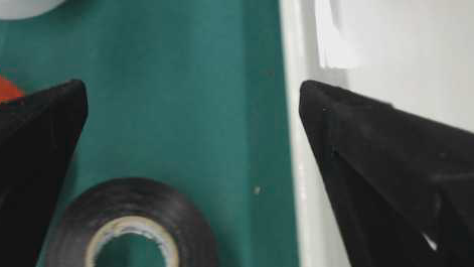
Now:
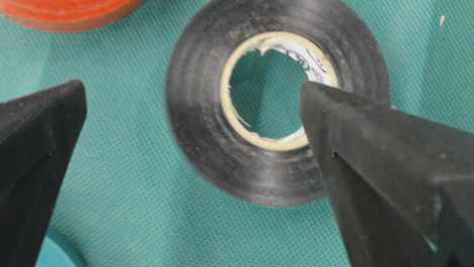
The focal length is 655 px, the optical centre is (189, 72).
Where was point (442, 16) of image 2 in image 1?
[257, 187]
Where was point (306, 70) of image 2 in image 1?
[158, 244]
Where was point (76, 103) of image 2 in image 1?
on the gripper
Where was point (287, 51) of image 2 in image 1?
[140, 232]
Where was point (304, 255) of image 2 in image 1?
out of view
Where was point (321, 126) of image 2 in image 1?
on the gripper
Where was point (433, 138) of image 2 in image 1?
on the gripper
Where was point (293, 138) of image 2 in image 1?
out of view
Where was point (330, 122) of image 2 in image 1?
on the gripper
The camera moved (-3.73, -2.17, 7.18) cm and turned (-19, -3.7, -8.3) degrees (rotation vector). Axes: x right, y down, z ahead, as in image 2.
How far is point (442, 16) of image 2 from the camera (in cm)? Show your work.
Match in image 1: (257, 187)
Lens distortion: small
With the camera's turn undone = (257, 187) rotated by (19, 3.7, 8.3) degrees = (298, -20)
Disparity in x = 298 - 442 = -144 px
Pixels from centre = 298 - 189 = 109 px
Depth = (focal length · move right - pixels from centre · move ahead) / disparity = (655 · (-3.73) - 109 · 7.18) / (-144) = (-2443.15 - 782.62) / (-144) = -3225.77 / (-144) = 22.4 cm
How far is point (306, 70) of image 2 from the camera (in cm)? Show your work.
Match in image 1: (158, 244)
Lens distortion: small
With the camera's turn undone = (158, 244) rotated by (19, 3.7, 8.3) degrees = (193, 20)
Disparity in x = 193 - 306 = -113 px
Pixels from centre = 193 - 189 = 4 px
Depth = (focal length · move right - pixels from centre · move ahead) / disparity = (655 · (-3.73) - 4 · 7.18) / (-113) = (-2443.15 - 28.72) / (-113) = -2471.87 / (-113) = 21.9 cm
